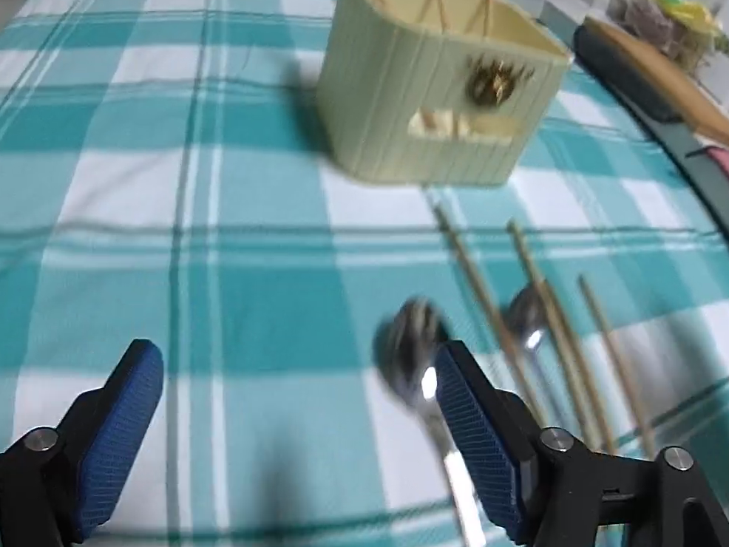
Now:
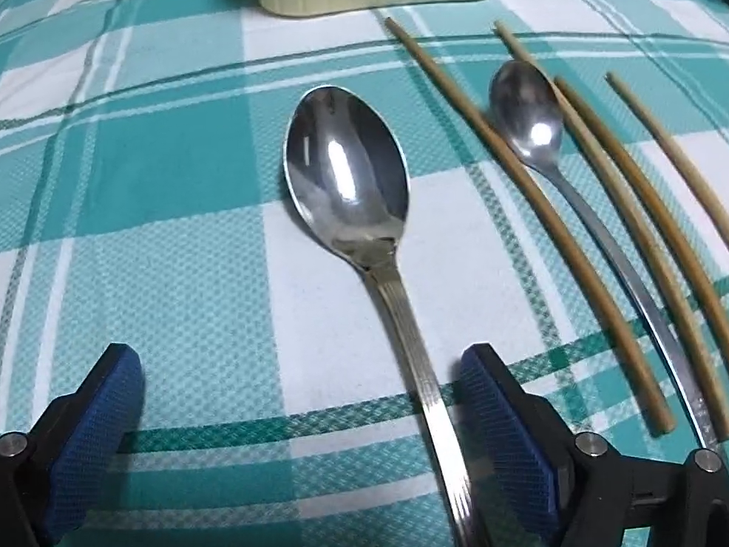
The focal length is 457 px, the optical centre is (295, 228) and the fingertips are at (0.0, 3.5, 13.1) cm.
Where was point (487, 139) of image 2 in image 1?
[499, 333]
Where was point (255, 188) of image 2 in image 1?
[357, 360]
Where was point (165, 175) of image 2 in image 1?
[290, 337]
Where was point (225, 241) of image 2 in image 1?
[342, 401]
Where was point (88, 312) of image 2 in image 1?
[249, 447]
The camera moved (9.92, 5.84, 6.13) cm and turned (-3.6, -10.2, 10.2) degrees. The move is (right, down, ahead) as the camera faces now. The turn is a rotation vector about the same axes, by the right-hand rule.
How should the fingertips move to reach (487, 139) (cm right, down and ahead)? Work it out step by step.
Same point in image 1: (499, 333)
Lens distortion: too large to triangulate
Depth by eye ≈ 16.5 cm
Right of the camera ≈ 7.5 cm
Down from the camera ≈ -3.5 cm
From the fingertips = (right, down, depth) − fingertips = (7.5, -3.5, 16.5) − (0.0, 3.5, 13.1) = (7.5, -7.0, 3.4) cm
If I closed now, would that point be between the fingertips? no
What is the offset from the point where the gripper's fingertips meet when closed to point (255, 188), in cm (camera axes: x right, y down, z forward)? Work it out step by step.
Same point in image 1: (357, 360)
Lens distortion: small
With the camera's turn undone = (357, 360) rotated by (3.6, 10.2, -10.2) degrees = (462, 314)
Parallax in x = 462 − 255 = 207 px
Pixels from centre = 462 − 295 = 167 px
Depth = (focal length × move right − pixels from centre × move ahead) ÷ parallax = (457 × 9.92 − 167 × 6.13) ÷ 207 = (4533.44 − 1023.71) ÷ 207 = 3509.73 ÷ 207 = 17.0 cm
Right of the camera = (x − centre x) × depth ÷ focal length = (255 − 295) × 17.0 ÷ 457 = -1.5 cm
Down from the camera = (y − centre y) × depth ÷ focal length = (188 − 228) × 17.0 ÷ 457 = -1.5 cm
From the fingertips = (right, down, depth) − fingertips = (-1.5, -1.5, 17.0) − (0.0, 3.5, 13.1) = (-1.5, -5.0, 3.9) cm
If I closed now, would that point be between the fingertips? no
